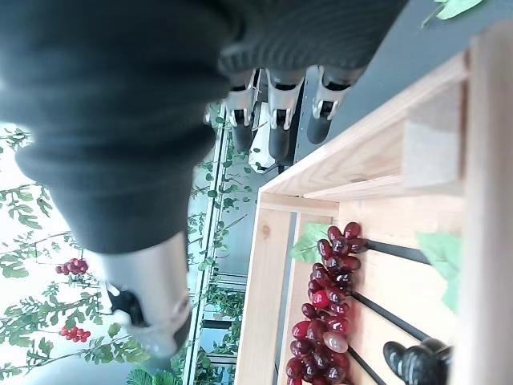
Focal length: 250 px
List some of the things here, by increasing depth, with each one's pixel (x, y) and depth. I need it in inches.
1. wooden crate: [438, 156], 2.6 in
2. green leaf: [443, 251], 8.1 in
3. red berry cluster: [319, 349], 12.3 in
4. green leaf: [304, 250], 16.0 in
5. green leaf: [46, 346], 40.6 in
6. green leaf: [14, 270], 41.0 in
7. red berry cluster: [76, 334], 41.2 in
8. green leaf: [26, 220], 41.4 in

